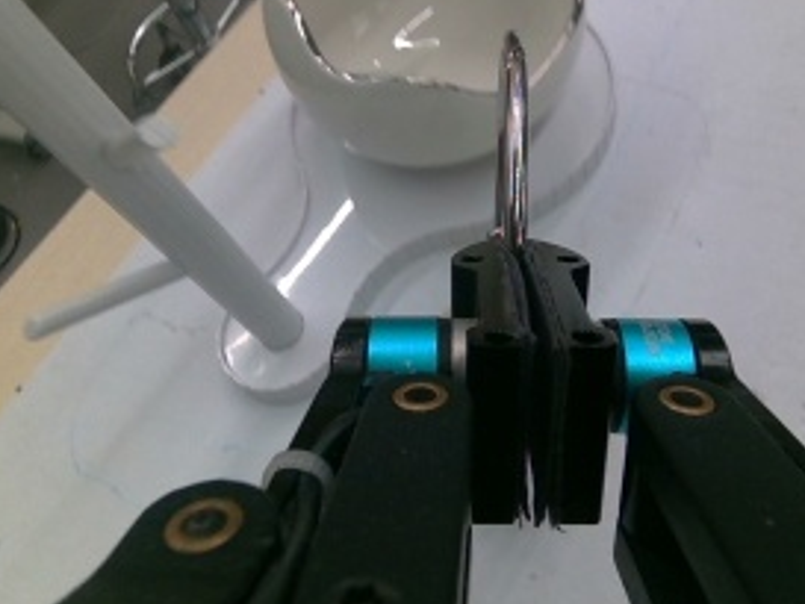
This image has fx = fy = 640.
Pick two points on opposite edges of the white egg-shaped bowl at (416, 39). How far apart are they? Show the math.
Physical size ≈ 12.0 cm
Opposite edges: (269, 39), (579, 39)
Size in the image = 579 - 269 = 310 px
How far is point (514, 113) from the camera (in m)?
0.148
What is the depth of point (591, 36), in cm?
33.0
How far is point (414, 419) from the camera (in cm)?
6.8
